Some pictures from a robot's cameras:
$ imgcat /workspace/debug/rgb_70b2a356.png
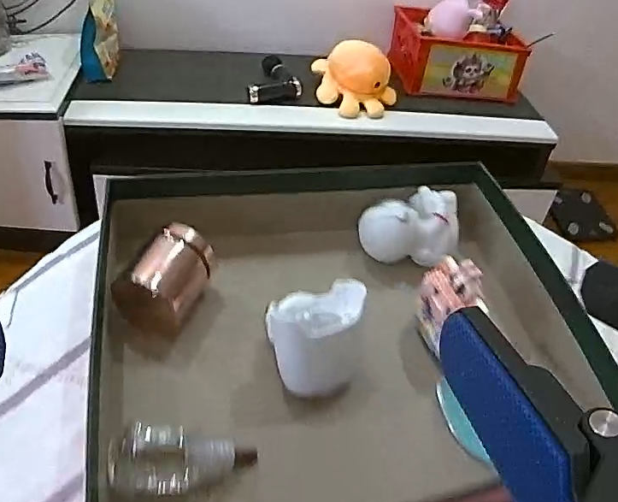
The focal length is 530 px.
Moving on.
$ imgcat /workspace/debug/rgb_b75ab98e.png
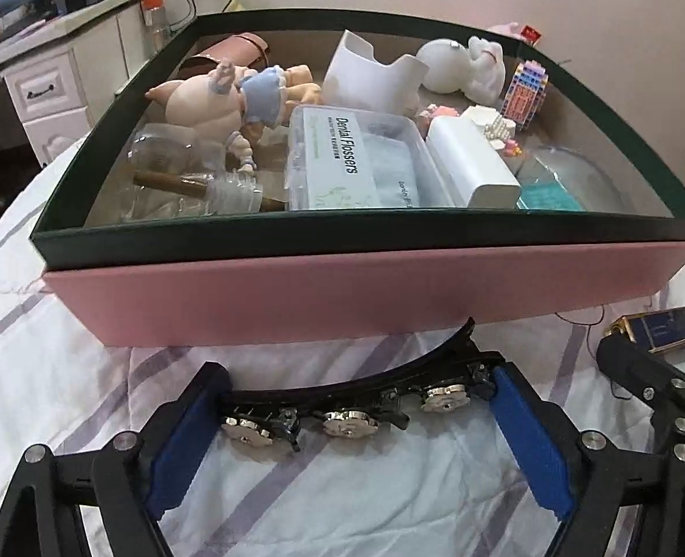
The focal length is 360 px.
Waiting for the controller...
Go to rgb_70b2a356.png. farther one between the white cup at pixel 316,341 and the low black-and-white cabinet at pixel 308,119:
the low black-and-white cabinet
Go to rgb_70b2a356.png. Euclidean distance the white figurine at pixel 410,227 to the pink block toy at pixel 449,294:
69 millimetres
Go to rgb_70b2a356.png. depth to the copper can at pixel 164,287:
285 millimetres
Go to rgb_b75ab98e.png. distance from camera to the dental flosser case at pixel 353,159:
123 millimetres
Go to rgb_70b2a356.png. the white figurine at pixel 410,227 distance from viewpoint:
354 millimetres
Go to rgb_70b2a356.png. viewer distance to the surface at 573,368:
296 millimetres
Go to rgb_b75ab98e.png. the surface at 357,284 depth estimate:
98 millimetres
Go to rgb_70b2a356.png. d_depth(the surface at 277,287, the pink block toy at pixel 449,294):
50 millimetres
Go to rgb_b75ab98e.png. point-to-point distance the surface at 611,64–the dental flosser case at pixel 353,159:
1710 millimetres
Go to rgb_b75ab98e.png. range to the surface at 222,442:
99 millimetres
